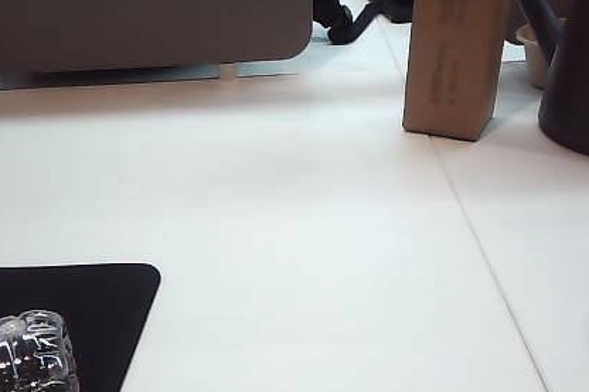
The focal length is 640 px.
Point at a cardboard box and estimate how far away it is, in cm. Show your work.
Location: (459, 7)
Edges: (415, 3), (510, 11)
Apparent span = √((510 − 415)² + (11 − 3)²) = 95 px
Actual span ≈ 7.4 cm
Distance from the camera = focal length × actual span / apparent span = 640 × 7.4 / 95 = 49.9 cm
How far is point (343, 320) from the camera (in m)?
0.357
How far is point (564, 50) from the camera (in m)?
0.521
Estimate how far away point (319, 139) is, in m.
0.580
